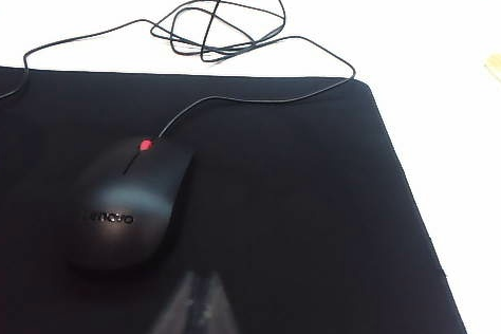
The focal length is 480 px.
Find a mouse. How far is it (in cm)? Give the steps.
Pixel: (124, 193)
Edges: (72, 187), (170, 218)
Size in pixels = sqrt((170 - 72)^2 + (218 - 187)^2) = 103 px
Actual size: about 5.8 cm
Depth = focal length * actual size / size in pixels = 480 * 5.8 / 103 = 27.0 cm
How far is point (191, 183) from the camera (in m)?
0.303
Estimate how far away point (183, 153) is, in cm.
30.4
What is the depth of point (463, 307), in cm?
24.4
